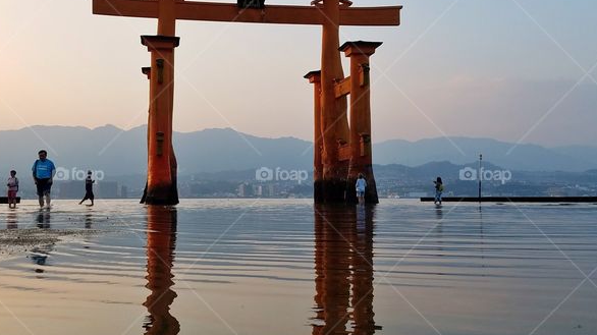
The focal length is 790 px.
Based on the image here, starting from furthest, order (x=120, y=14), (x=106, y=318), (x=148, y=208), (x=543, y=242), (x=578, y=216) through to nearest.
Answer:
1. (x=120, y=14)
2. (x=148, y=208)
3. (x=578, y=216)
4. (x=543, y=242)
5. (x=106, y=318)

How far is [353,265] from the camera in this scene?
512 cm

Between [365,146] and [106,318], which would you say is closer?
[106,318]

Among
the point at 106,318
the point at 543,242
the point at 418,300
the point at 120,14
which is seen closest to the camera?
the point at 106,318

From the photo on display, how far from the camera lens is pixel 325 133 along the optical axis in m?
26.6

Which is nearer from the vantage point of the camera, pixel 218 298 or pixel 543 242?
pixel 218 298

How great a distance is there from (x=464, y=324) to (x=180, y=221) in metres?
9.71

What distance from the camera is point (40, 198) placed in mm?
19468

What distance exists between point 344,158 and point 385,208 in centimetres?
395

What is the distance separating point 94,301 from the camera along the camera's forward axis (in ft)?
11.0

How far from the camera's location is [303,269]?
4.87 meters

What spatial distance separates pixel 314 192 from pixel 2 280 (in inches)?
988

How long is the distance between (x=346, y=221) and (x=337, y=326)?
9.71 metres

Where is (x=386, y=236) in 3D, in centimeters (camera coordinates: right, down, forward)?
(93, 73, 840)

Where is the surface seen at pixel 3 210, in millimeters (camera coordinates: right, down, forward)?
(-6885, 1001, 18155)

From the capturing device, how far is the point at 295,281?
165 inches

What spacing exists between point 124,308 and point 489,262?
2966 millimetres

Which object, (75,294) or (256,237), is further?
(256,237)

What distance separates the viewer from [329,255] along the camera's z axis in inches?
234

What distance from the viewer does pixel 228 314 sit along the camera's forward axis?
305cm

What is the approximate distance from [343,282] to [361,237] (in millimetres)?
4059

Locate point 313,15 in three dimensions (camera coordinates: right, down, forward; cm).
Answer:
(52, -535, 2771)

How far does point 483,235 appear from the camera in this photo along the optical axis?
8.55m
